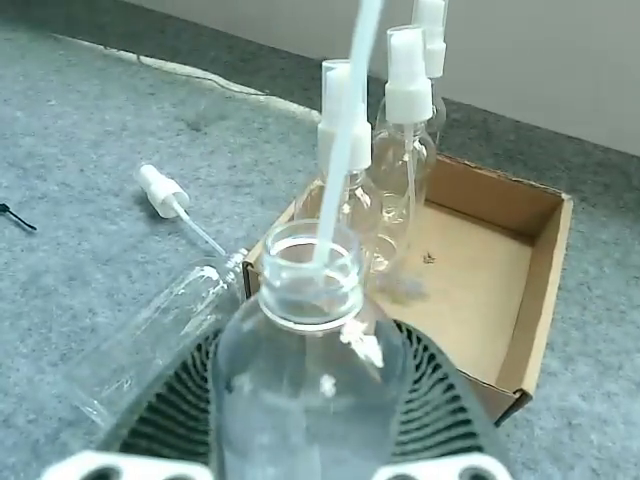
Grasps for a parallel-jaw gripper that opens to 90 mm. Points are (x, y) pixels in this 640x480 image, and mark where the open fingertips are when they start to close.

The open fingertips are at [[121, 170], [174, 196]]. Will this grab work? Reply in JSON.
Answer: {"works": false, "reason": "finger_hits_object"}

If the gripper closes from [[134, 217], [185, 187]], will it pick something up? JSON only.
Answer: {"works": true}

